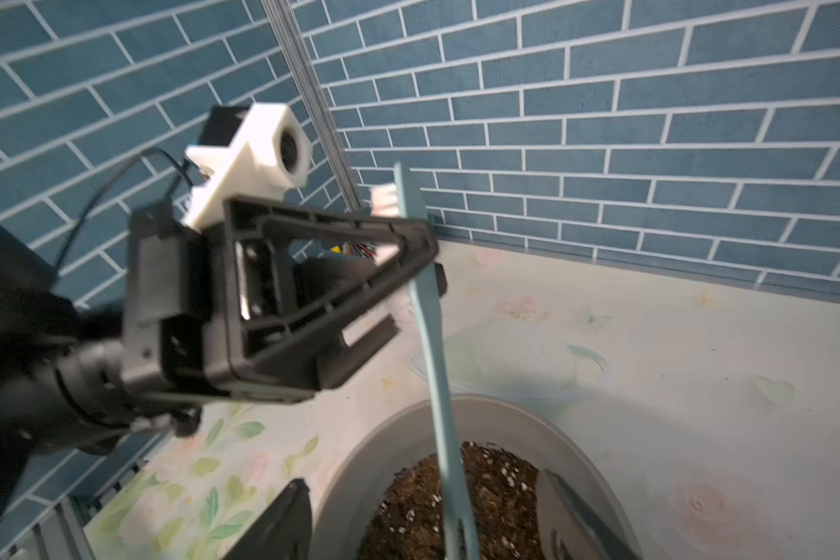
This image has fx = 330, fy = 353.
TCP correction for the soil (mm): left 10; down 186
